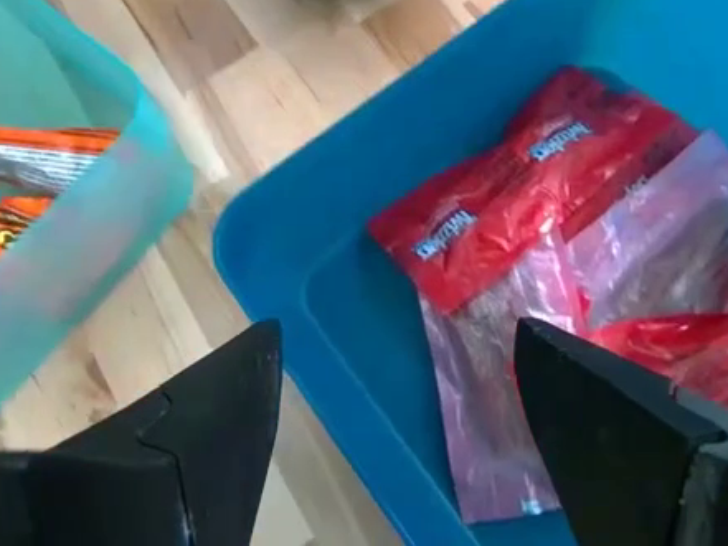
Q: Which side is the blue bin at (692, 20) on compared to the translucent teal bin at (38, 78) in the image, right or left?
A: right
Q: Would carrying the blue bin at (692, 20) to the translucent teal bin at (38, 78) move it farther from the camera or closer to the camera?
A: farther
